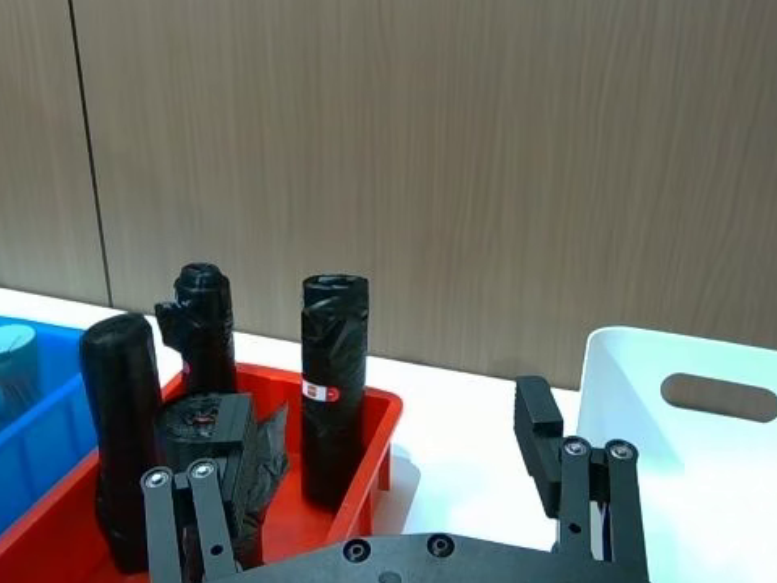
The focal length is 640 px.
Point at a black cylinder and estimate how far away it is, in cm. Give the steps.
Pixel: (335, 300)
Opposite edges: (335, 276), (335, 507)
Size in pixels = 507 - 276 = 231 px
Real size ≈ 16.4 cm
Depth = focal length × real size / size in pixels = 640 × 16.4 / 231 = 45.4 cm
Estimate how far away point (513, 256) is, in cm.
57.9
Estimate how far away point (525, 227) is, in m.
0.568
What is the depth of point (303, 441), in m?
0.449
